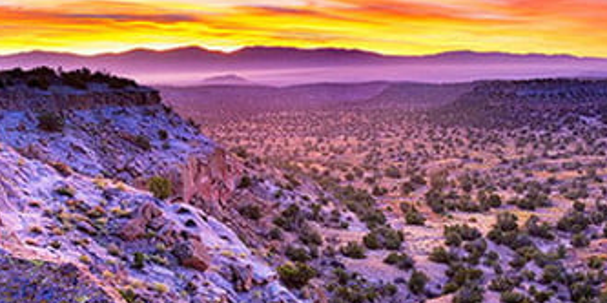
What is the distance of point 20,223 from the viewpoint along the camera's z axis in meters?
9.08

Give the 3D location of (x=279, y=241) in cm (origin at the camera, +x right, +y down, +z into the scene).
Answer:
(-73, 306, 1752)

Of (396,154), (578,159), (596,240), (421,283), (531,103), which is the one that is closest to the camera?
(421,283)

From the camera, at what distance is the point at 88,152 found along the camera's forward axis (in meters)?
16.3

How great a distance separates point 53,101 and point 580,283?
17.7m

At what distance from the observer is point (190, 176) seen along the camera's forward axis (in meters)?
18.4

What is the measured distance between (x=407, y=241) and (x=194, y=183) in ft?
26.9

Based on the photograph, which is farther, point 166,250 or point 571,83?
point 571,83

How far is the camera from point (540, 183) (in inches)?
1190

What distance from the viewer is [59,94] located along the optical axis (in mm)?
18954

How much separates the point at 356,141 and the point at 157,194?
40204mm

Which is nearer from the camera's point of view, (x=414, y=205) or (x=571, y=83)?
(x=414, y=205)

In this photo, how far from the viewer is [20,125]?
16048mm

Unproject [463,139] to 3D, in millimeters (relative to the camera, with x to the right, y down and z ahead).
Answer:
(15880, -1056, 50815)

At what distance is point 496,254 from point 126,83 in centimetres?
1713

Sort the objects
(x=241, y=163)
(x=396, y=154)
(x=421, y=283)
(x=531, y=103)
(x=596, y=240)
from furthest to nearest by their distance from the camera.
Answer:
(x=531, y=103) > (x=396, y=154) > (x=241, y=163) > (x=596, y=240) > (x=421, y=283)

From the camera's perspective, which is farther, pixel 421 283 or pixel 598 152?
pixel 598 152

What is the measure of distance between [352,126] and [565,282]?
51.8 metres

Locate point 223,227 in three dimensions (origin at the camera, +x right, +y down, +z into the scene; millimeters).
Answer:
(-2111, 2085, 14323)

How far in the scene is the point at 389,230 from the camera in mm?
19915

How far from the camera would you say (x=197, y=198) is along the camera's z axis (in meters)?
18.2

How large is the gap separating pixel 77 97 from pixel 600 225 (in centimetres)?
2110

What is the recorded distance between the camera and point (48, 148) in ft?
50.3
